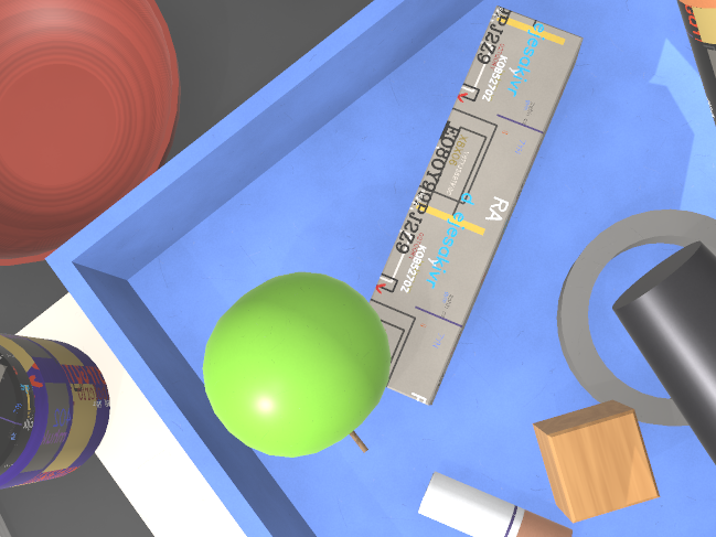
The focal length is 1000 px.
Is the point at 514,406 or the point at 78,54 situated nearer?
the point at 514,406

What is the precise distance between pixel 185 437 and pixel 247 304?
0.070m

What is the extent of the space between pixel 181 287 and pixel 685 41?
0.931 ft

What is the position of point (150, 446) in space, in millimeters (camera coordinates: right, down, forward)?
(-104, 89, 506)

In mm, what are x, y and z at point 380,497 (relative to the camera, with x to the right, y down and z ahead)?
(11, 112, 487)

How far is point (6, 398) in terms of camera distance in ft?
1.360

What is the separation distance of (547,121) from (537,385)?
0.127 metres

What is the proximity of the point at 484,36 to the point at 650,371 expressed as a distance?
17.9cm

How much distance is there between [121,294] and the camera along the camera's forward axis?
0.484m

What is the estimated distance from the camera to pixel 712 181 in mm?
488

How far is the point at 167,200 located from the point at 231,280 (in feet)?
0.222

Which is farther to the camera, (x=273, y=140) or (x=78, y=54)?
(x=78, y=54)

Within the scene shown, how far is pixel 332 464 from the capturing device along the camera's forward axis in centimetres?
49.2

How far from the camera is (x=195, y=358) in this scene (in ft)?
1.661

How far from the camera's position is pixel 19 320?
0.523 meters

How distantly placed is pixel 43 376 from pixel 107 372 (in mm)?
78

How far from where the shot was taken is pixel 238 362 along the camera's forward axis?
0.392 metres

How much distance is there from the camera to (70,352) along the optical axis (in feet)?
1.608

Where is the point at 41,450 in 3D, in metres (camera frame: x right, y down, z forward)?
(-0.136, 0.078, 0.435)

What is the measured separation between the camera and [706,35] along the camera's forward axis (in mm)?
364
